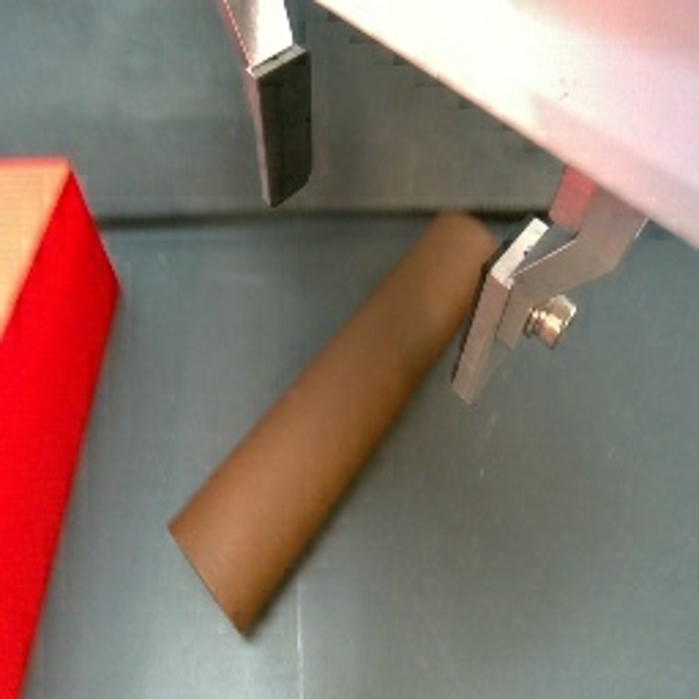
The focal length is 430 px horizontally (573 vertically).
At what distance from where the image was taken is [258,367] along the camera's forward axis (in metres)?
0.177

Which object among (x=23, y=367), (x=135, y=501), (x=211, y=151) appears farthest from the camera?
(x=211, y=151)

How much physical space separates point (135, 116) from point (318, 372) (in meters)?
0.139

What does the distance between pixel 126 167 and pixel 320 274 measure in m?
0.103

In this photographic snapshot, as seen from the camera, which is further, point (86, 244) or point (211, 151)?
point (211, 151)

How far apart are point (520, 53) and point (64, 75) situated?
0.710 feet

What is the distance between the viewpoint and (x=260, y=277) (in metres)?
0.201

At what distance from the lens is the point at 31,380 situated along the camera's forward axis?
13.2 centimetres

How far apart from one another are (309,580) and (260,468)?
1.28 inches

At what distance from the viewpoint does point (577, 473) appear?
15.6 cm

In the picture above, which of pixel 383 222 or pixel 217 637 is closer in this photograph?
pixel 217 637

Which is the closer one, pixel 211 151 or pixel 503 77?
pixel 503 77

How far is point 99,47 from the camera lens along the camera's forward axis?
19.9cm

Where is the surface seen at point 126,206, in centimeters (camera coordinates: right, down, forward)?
(-10.6, -5.4, 21.0)

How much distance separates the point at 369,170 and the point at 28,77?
0.540 ft

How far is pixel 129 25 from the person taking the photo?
198mm

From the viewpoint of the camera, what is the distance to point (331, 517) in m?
0.147

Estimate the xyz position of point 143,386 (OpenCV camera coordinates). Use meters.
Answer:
(-0.080, 0.010, 0.172)

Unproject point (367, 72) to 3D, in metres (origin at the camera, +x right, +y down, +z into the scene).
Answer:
(0.012, -0.101, 0.205)

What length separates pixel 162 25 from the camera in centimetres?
19.8

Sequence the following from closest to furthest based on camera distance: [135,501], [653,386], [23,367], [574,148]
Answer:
[574,148], [23,367], [135,501], [653,386]

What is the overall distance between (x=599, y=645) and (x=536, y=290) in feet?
0.291

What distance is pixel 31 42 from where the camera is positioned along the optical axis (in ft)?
0.648
